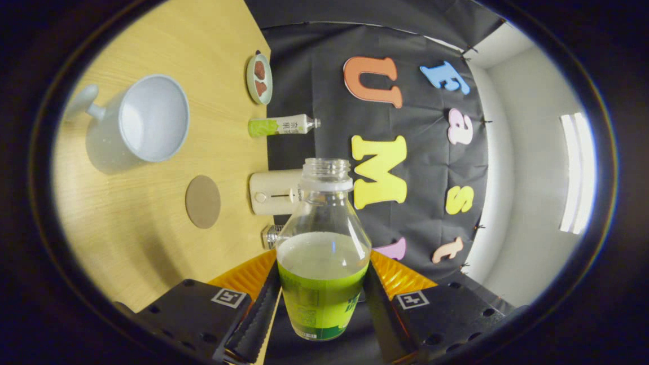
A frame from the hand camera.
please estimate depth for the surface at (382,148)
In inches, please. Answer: Around 31.5 in
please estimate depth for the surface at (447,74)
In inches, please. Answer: Around 28.6 in
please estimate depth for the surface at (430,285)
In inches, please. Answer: Around 3.0 in
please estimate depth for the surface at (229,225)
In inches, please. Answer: Around 16.3 in
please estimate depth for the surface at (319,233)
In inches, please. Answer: Around 4.0 in
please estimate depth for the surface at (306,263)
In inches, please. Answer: Around 3.8 in
